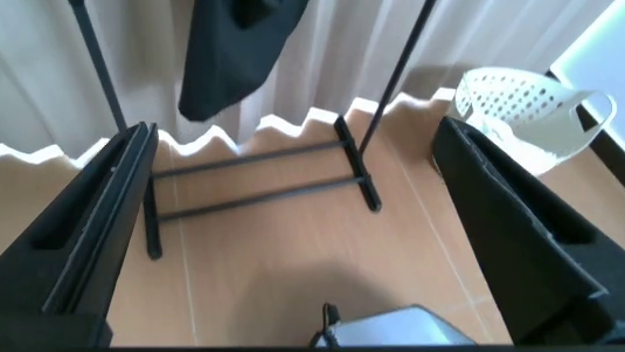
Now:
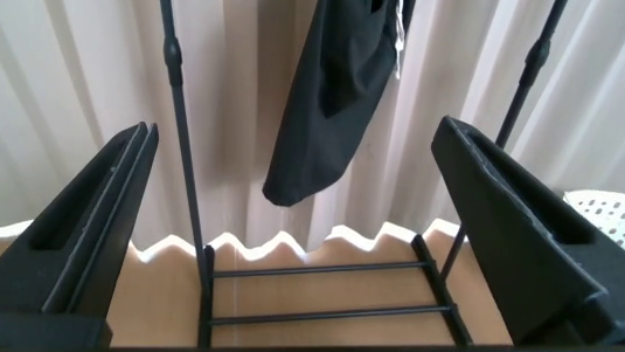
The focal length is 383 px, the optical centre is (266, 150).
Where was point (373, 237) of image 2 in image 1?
[300, 124]
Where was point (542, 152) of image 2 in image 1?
[448, 34]
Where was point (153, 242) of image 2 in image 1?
[85, 149]
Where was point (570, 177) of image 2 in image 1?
[468, 55]
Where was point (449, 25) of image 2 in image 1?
out of view
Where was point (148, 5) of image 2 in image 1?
out of view
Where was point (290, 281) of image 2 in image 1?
[225, 172]
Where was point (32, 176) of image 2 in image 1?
out of view
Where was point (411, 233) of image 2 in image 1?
[334, 115]
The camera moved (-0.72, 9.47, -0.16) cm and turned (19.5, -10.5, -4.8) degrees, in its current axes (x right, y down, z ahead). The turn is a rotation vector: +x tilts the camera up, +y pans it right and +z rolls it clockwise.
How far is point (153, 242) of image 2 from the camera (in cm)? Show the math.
In image 1: (85, 149)
Lens distortion: small
With the camera's turn undone = (85, 149) rotated by (-19.5, 10.5, 4.8) degrees = (154, 268)
Disparity in y = 268 − 242 = 26 px
Pixels from centre = 268 − 150 = 118 px
Depth = (focal length × move down − pixels from centre × move ahead) ÷ disparity = (383 × 9.47 − 118 × (-0.16)) ÷ 26 = (3627.01 − (-18.88)) ÷ 26 = 3645.89 ÷ 26 = 140.2 cm
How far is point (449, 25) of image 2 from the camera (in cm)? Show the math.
In image 1: out of view, so can't triangulate
Depth by eye ≈ 98.3 cm
